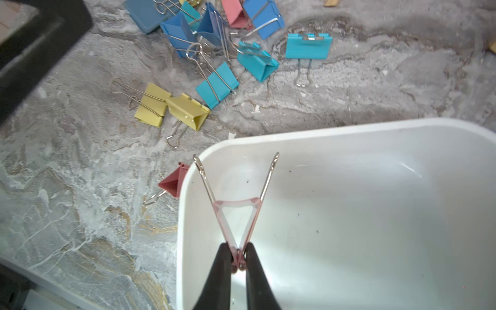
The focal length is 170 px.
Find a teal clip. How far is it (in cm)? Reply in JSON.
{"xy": [255, 59], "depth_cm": 22.4}
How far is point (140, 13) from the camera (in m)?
0.288
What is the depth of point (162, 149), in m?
0.247
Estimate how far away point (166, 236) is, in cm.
21.7
